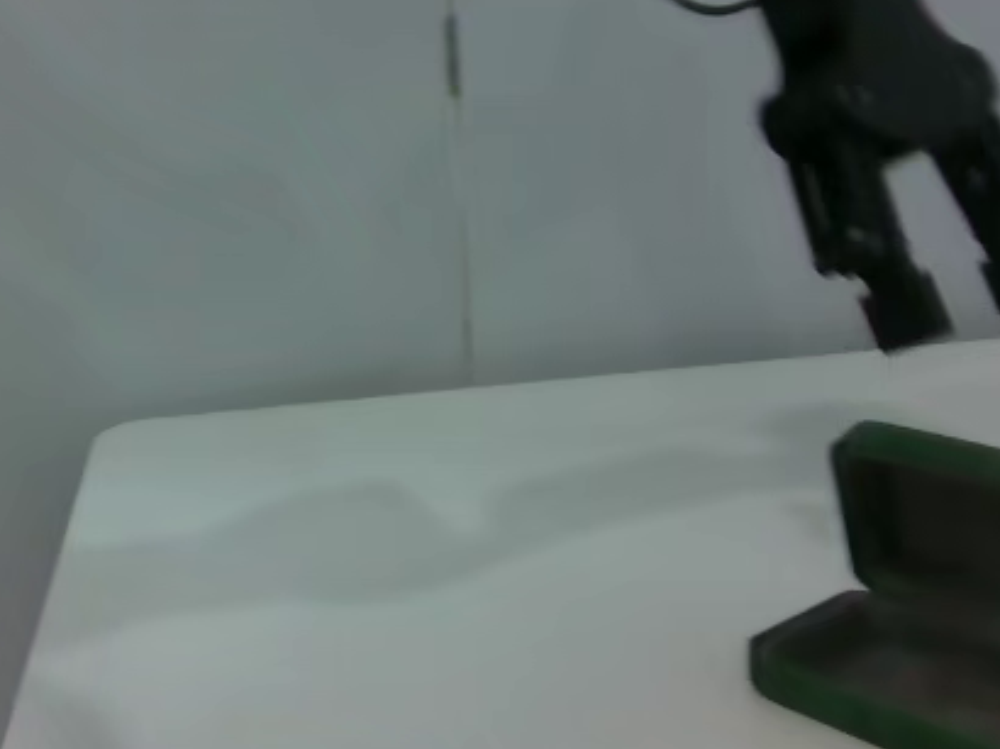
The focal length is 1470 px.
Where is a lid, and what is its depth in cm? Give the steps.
Position in the image: (952, 518)
Edge pixels: (936, 599), (957, 439)
Span in the image = √((957 − 936)² + (599 − 439)²) = 161 px
True span ≈ 5.8 cm
Depth = focal length × true span / span in the image = 1470 × 5.8 / 161 = 53.0 cm
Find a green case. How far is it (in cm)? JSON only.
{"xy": [930, 664], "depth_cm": 48.6}
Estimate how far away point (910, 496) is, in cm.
51.4
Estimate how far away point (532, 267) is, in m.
0.80
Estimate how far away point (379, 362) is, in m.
0.80
